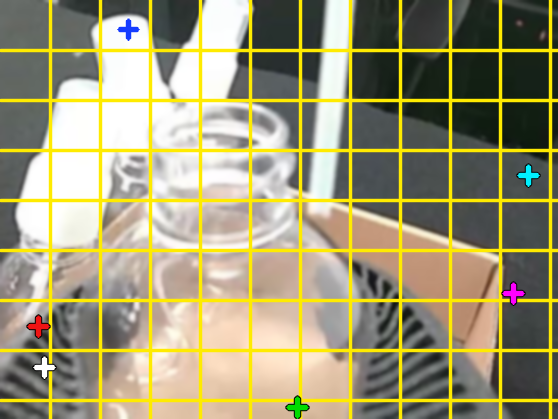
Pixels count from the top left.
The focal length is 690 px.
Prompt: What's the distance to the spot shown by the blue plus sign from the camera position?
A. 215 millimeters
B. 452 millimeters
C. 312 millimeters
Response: A

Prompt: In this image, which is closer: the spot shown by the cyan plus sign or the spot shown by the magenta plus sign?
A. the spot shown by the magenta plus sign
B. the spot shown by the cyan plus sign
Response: A

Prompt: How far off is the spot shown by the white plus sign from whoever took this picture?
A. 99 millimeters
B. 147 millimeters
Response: A

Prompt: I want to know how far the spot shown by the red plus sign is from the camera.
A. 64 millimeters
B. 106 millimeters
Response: B

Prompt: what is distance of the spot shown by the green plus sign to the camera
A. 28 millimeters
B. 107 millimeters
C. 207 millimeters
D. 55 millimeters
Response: B

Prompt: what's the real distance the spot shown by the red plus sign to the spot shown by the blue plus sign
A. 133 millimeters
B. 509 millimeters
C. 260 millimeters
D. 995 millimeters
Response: A

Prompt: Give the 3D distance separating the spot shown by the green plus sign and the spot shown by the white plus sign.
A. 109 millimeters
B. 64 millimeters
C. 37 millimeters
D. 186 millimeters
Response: C

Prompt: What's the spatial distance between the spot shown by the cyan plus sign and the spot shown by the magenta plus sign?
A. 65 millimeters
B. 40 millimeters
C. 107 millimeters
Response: C

